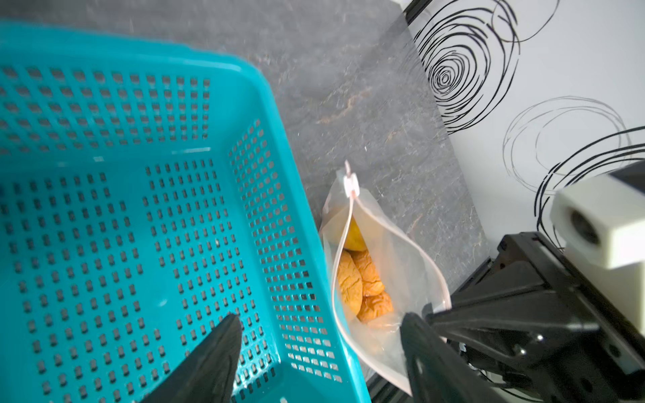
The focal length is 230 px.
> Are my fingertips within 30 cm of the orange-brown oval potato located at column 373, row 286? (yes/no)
yes
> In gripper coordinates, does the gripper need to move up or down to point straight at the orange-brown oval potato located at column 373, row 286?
down
